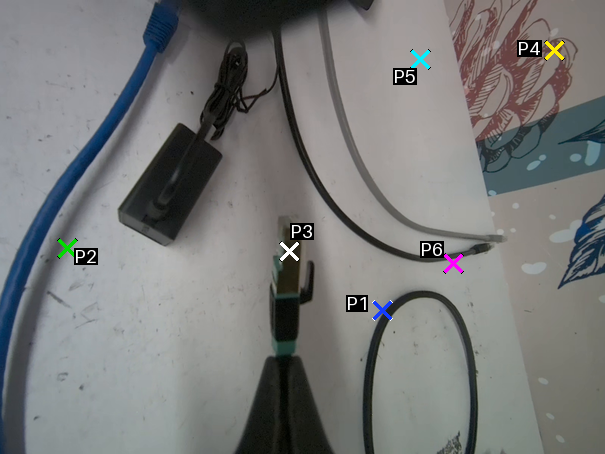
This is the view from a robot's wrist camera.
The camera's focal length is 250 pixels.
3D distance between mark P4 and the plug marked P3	51cm.
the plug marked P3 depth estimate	8cm.
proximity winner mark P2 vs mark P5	Mark P2.
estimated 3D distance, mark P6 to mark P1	14cm.
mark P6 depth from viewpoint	32cm.
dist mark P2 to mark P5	41cm.
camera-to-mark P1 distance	24cm.
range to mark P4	37cm.
